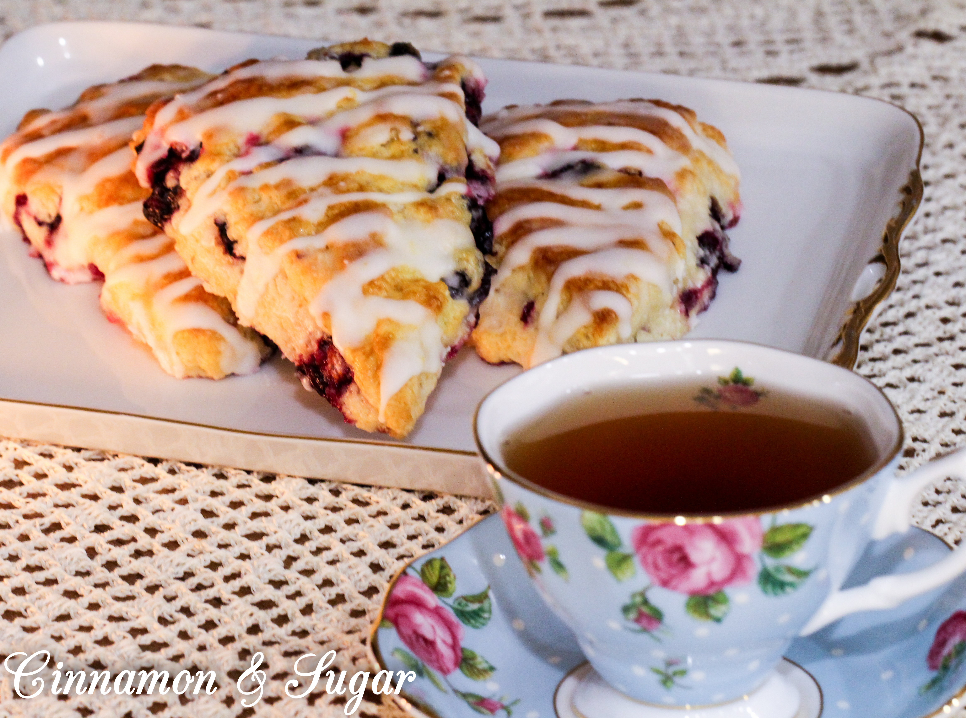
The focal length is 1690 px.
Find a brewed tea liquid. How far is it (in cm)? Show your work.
Location: (695, 456)
Edges: (506, 459), (874, 453)
Size in pixels = √((874 − 506)² + (459 − 453)²) = 368 px
True size ≈ 8.5 cm
Depth = focal length × true size / size in pixels = 1690 × 8.5 / 368 = 39.0 cm
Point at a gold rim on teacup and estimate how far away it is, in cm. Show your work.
Location: (685, 519)
Edges: (482, 458), (902, 438)
Size in pixels = √((902 − 482)² + (458 − 438)²) = 420 px
True size ≈ 9.2 cm
Depth = focal length × true size / size in pixels = 1690 × 9.2 / 420 = 37.0 cm
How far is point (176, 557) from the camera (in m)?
0.488
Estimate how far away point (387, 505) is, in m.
0.514
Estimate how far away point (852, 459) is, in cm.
38.4
